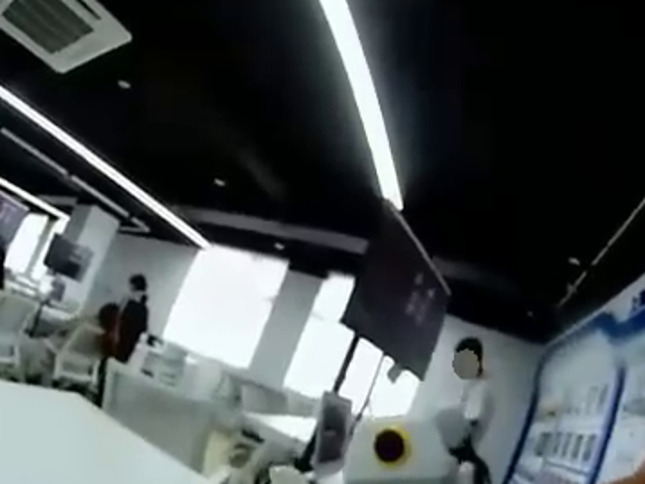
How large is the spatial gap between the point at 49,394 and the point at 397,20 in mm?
2274

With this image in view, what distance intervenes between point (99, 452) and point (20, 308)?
6.910ft

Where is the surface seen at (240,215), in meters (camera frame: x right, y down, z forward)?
(-1.071, -0.376, 5.003)

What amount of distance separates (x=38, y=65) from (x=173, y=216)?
302.7 centimetres

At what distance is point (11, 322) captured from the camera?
2.00 m

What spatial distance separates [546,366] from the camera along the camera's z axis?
3860 millimetres

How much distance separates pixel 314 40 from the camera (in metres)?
2.09

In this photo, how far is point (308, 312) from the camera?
17.453 feet

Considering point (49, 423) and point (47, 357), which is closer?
point (49, 423)

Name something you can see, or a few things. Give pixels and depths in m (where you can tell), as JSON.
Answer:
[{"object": "air-conditioning vent", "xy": [56, 11]}, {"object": "hanging monitor", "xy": [400, 295], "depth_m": 1.090}]

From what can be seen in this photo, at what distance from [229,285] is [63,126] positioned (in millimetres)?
3435

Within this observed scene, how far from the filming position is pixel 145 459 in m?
0.79

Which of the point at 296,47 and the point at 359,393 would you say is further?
the point at 359,393

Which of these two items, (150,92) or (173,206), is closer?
(150,92)

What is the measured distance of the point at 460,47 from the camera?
71.67 inches

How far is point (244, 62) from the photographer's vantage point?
236.1 centimetres

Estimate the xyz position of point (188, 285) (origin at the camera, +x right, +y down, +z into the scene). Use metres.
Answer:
(-2.160, 0.655, 5.882)

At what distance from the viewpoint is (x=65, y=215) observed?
19.060 ft
